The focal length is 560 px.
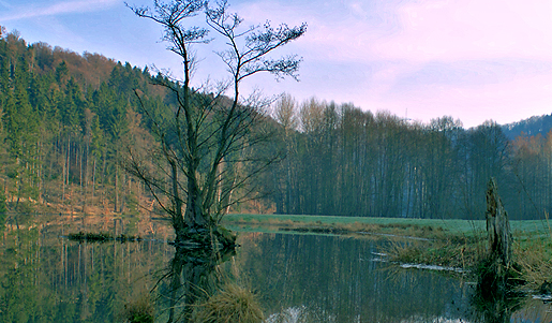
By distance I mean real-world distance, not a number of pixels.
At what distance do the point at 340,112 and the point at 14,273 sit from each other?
49.3m

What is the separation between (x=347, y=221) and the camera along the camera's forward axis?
45406 millimetres

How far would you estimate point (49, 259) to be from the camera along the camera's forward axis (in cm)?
1604

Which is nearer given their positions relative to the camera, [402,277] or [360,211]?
[402,277]

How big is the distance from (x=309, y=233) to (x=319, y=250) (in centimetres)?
1332

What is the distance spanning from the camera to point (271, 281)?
1220 cm

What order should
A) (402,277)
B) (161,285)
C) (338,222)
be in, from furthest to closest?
(338,222), (402,277), (161,285)

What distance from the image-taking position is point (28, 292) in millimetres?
10137

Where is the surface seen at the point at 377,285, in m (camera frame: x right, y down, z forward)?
(2.22, 2.71, 11.75)

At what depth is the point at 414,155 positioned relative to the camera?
190ft

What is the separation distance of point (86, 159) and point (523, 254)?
72157mm

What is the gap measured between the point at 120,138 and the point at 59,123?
8.00m

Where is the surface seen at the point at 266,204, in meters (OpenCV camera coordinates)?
(-0.89, 4.71, 60.77)

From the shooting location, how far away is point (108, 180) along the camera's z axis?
76.4 m

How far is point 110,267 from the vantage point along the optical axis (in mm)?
14283

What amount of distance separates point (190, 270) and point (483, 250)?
23.2 feet

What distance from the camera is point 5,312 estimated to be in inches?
326

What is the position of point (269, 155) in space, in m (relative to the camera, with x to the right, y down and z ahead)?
(-0.46, -0.56, 55.82)

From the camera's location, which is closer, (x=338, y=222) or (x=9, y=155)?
(x=338, y=222)

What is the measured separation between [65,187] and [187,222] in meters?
56.1

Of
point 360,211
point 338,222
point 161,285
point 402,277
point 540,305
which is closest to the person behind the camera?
point 540,305

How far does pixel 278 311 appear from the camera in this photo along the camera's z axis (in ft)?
26.8

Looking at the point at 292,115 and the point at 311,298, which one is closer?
the point at 311,298
